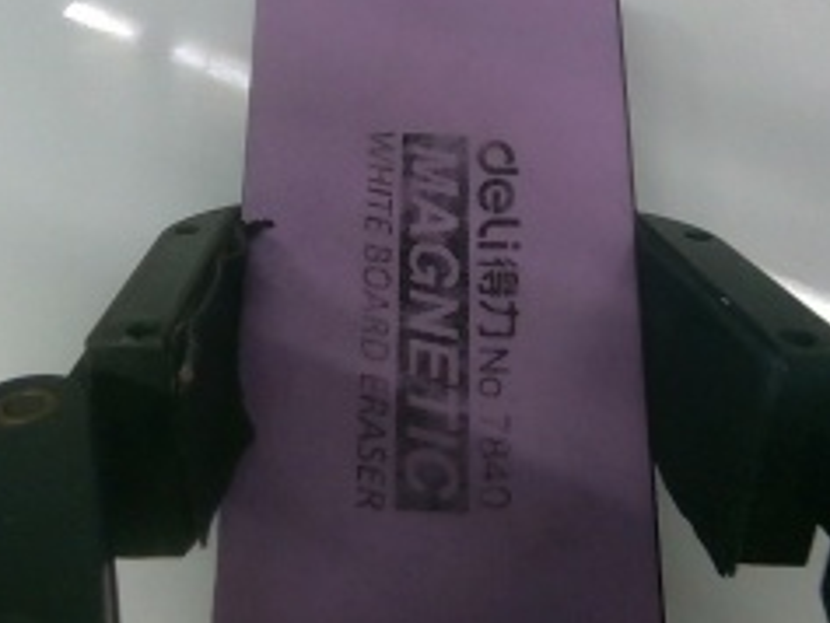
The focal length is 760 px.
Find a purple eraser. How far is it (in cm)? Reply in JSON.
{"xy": [436, 526], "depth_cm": 7.8}
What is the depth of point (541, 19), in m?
0.089
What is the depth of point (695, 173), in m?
0.126
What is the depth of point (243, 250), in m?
0.085
